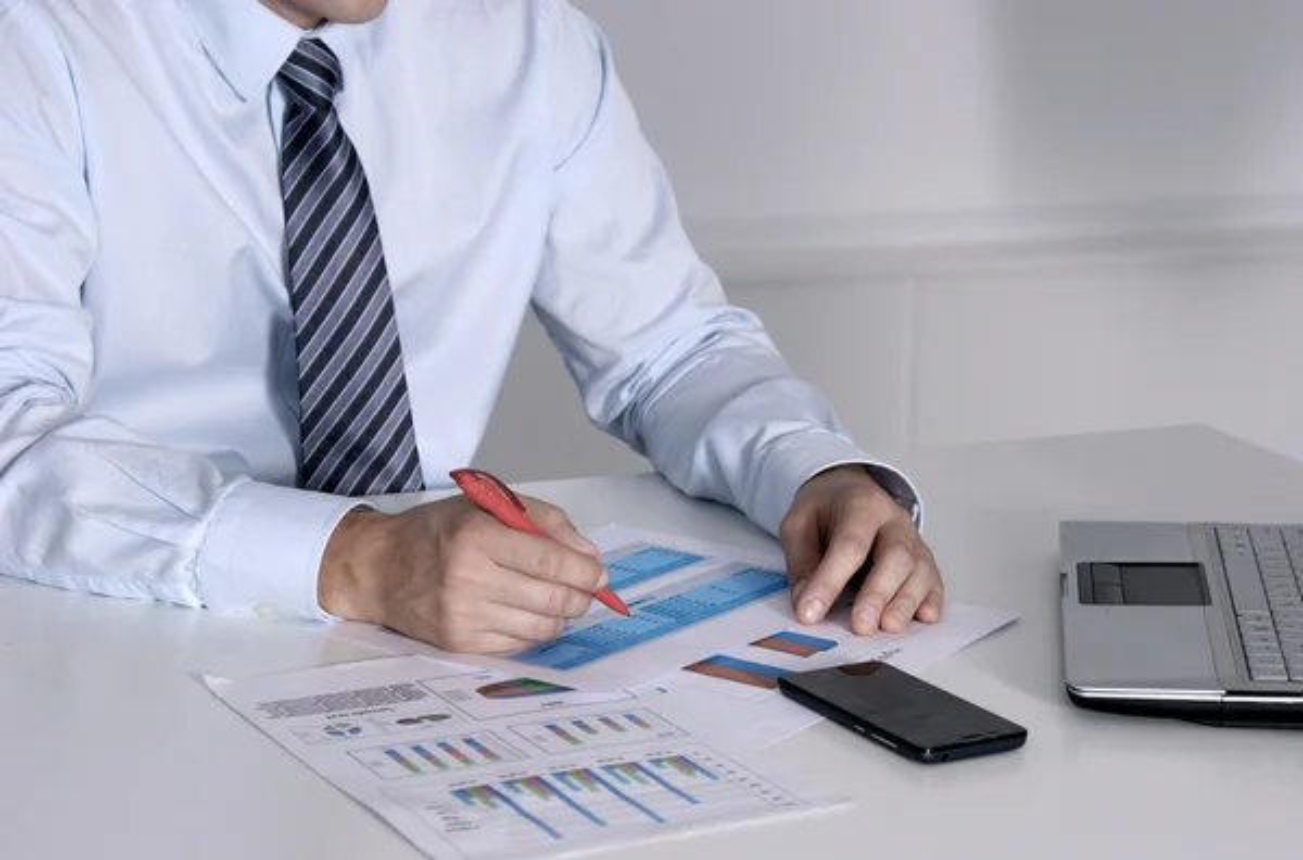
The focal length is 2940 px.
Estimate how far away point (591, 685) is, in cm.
161.0
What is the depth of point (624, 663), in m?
1.65
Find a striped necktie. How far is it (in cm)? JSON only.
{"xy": [342, 296], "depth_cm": 198.1}
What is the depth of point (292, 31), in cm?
199.0
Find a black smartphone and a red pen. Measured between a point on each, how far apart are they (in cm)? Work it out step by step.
Black smartphone: at (902, 713), depth ≈ 156.8 cm
Red pen: at (515, 515), depth ≈ 170.7 cm
Gap across the image ≈ 23.5 cm
Depth gap = 170.7 - 156.8 = 13.9 cm
Total distance = √(gap across the image² + depth gap²) = √(23.5² + 13.9²) = 27.3 cm
